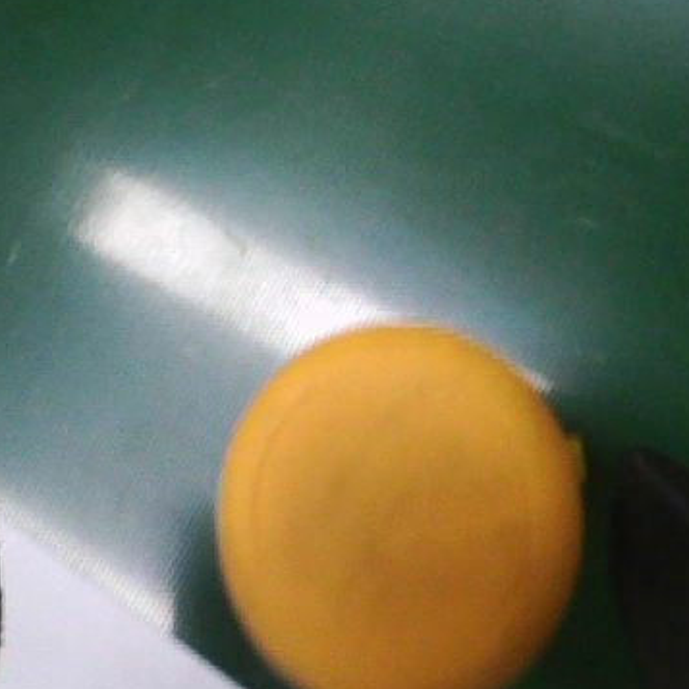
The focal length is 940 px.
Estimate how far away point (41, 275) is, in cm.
18.8
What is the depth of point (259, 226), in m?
0.180
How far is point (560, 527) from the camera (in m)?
0.113
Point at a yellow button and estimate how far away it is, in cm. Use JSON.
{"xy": [400, 508], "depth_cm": 11.3}
